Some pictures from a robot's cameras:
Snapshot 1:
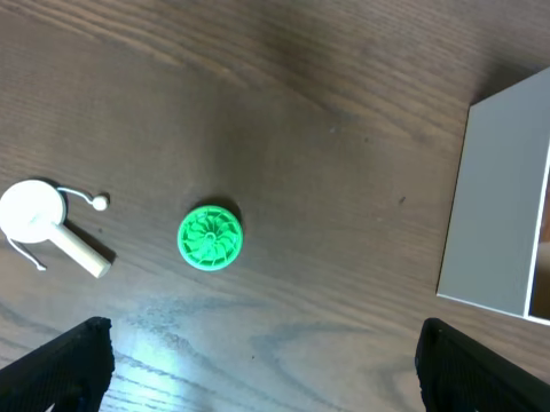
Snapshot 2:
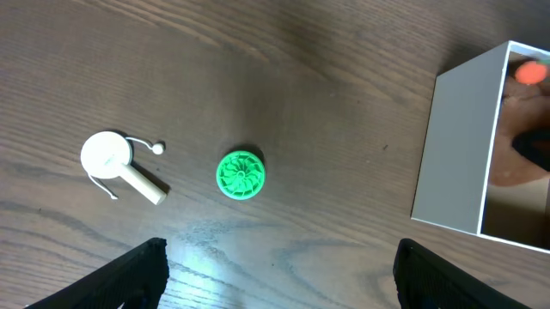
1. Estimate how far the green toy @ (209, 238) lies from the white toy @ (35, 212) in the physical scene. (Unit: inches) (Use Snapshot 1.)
About 5.6 in.
